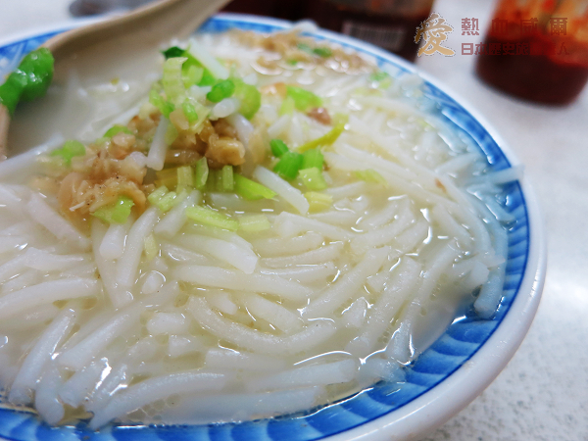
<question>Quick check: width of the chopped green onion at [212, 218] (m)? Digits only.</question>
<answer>0.004</answer>
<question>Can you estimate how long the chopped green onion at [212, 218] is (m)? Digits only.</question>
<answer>0.015</answer>
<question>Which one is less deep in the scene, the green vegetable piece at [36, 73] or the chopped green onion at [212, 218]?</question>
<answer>chopped green onion</answer>
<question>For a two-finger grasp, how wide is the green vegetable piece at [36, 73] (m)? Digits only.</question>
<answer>0.011</answer>
